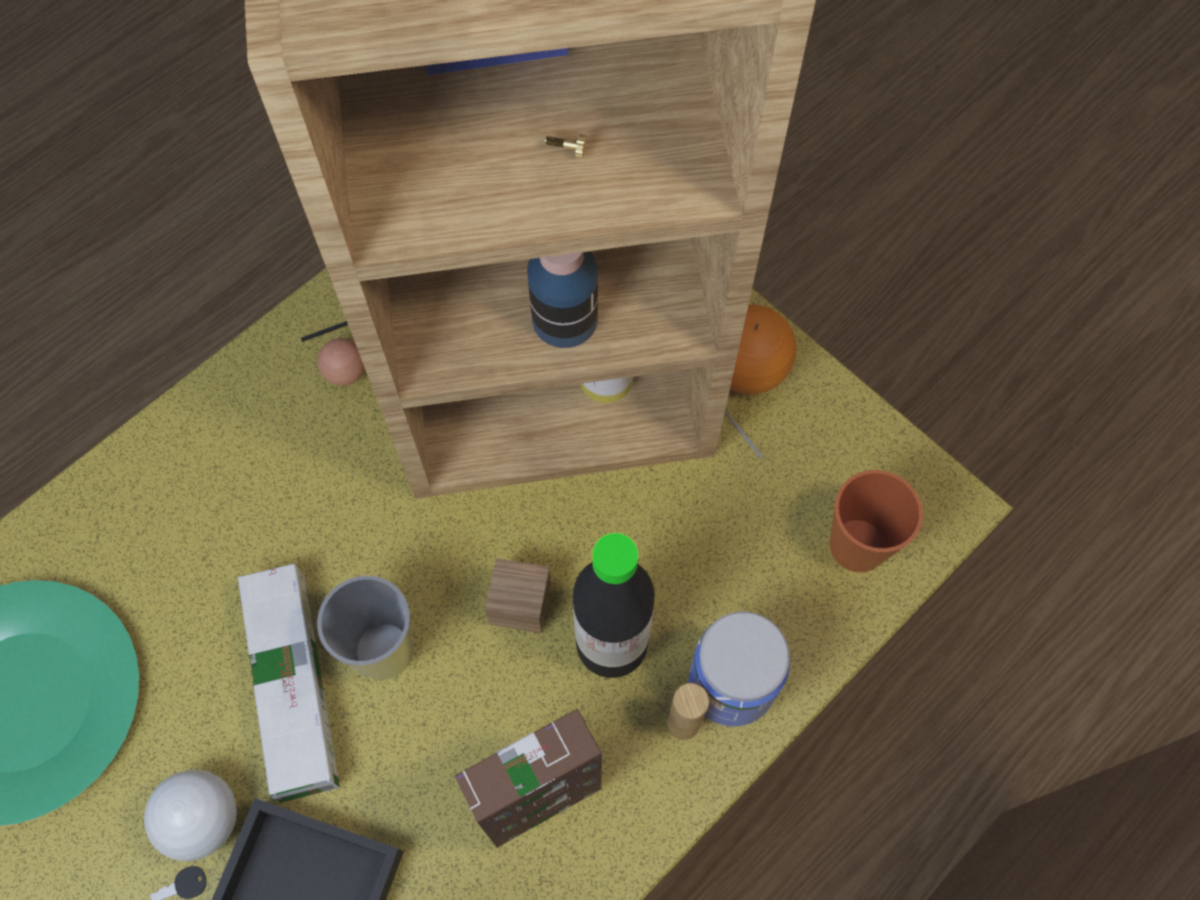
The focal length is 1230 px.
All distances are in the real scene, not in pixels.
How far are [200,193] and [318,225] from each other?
58.86 inches

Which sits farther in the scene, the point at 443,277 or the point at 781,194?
the point at 781,194

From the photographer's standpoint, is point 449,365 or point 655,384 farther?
point 655,384

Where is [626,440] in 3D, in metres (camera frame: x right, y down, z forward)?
(0.023, -0.008, 1.080)

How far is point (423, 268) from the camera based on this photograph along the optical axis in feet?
2.437

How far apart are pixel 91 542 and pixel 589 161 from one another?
1.917 feet

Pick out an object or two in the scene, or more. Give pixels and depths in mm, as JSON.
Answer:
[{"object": "jar", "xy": [740, 667], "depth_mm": 913}, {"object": "bolt", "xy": [569, 144], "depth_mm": 754}]

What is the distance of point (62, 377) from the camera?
6.304ft

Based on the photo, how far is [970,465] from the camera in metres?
1.864

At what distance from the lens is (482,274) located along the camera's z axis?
93.7cm

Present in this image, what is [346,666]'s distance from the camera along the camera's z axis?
101.6 cm

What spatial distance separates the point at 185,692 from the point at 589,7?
2.231 feet

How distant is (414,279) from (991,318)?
4.215 feet

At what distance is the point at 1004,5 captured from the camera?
2.219 metres

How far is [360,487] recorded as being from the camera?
1.079m

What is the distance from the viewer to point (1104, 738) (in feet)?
5.583

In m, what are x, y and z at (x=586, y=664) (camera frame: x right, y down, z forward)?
(-0.011, 0.175, 1.005)

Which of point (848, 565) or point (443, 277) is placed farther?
point (848, 565)
